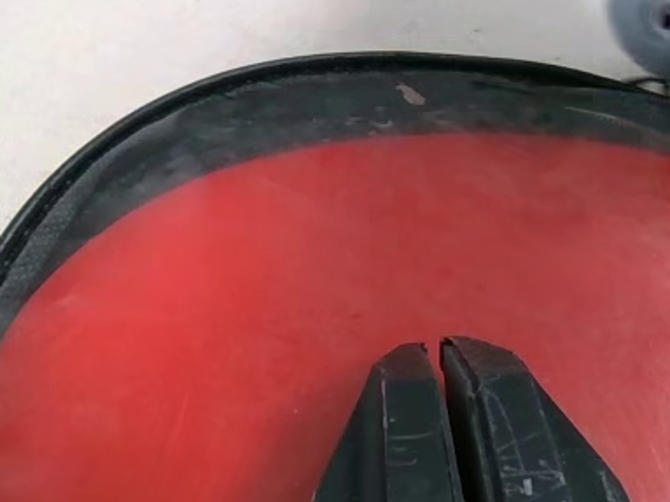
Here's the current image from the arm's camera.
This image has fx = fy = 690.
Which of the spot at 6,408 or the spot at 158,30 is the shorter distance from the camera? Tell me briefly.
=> Closer: the spot at 6,408
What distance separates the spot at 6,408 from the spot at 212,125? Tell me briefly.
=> 7.0 centimetres
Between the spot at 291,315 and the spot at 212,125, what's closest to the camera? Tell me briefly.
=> Closer: the spot at 291,315
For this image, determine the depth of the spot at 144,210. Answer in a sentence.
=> That's 13.1 centimetres.
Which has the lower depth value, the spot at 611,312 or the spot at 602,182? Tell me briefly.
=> The spot at 611,312, I think.
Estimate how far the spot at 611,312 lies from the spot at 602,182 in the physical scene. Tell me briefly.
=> Somewhere around 3.4 centimetres.
